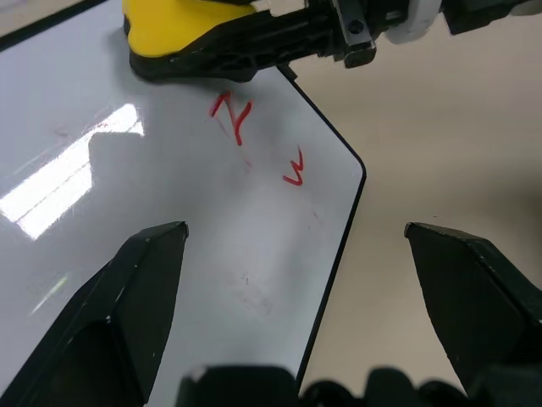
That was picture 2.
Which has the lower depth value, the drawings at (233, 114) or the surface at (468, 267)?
The surface at (468, 267).
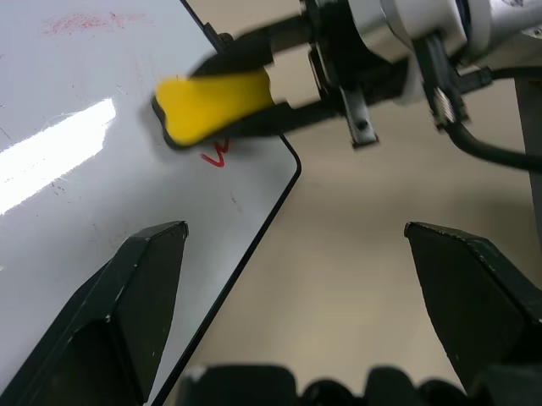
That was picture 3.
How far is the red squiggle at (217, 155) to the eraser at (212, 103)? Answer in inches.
About 1.3 inches.
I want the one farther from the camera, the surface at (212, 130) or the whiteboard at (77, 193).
The surface at (212, 130).
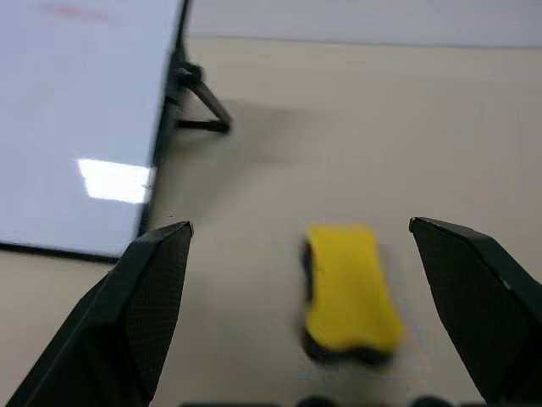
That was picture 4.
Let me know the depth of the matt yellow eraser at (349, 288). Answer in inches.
About 6.2 inches.
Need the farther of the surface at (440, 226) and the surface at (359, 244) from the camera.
The surface at (359, 244).
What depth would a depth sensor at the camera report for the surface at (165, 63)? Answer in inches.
About 7.5 inches.
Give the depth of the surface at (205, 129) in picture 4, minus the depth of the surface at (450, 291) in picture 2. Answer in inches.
7.1 inches.
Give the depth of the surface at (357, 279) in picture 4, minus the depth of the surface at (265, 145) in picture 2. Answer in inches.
-1.9 inches.
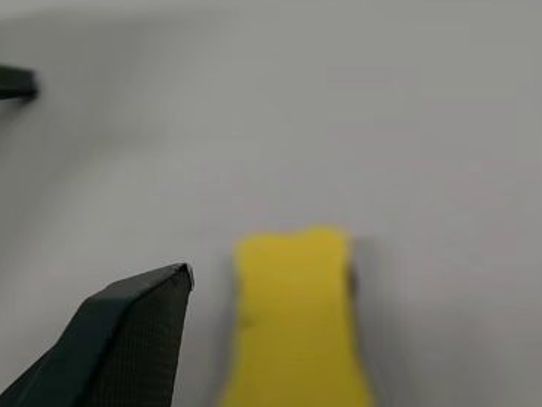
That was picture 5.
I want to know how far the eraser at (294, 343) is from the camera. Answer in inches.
About 5.6 inches.
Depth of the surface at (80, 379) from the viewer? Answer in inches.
About 2.6 inches.
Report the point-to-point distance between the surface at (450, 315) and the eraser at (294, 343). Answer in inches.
About 1.8 inches.
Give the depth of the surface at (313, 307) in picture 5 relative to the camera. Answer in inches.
About 5.8 inches.
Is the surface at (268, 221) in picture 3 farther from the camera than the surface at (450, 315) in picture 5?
Yes.
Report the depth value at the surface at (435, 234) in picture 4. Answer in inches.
About 3.6 inches.
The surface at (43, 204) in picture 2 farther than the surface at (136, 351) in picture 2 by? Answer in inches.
About 2.5 inches.
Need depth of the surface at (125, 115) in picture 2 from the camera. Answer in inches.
About 6.3 inches.
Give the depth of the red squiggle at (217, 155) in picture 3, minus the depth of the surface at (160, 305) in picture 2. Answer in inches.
4.7 inches.
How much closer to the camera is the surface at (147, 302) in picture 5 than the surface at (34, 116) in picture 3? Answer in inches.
2.1 inches.
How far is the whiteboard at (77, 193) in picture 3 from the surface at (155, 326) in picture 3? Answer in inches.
About 3.5 inches.
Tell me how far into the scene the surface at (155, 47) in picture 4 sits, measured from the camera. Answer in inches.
About 7.6 inches.
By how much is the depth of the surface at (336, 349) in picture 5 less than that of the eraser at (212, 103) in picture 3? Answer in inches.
1.5 inches.
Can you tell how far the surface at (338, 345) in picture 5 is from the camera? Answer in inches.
About 5.5 inches.
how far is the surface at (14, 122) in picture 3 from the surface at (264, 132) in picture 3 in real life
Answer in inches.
About 4.3 inches.
